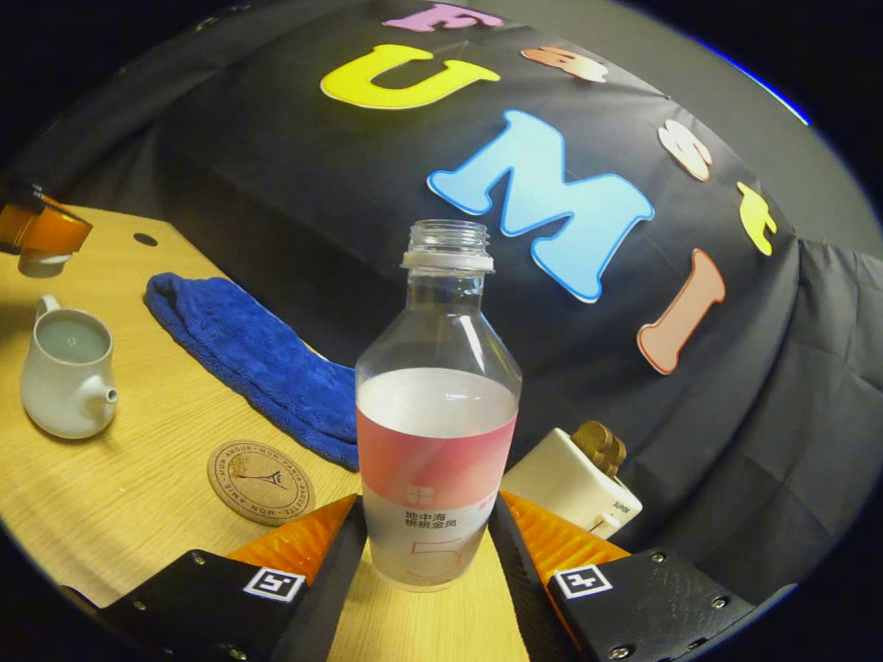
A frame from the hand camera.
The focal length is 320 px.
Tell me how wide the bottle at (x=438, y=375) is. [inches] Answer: ~2.0 inches.
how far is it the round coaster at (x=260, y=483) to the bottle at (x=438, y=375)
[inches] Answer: ~7.7 inches.
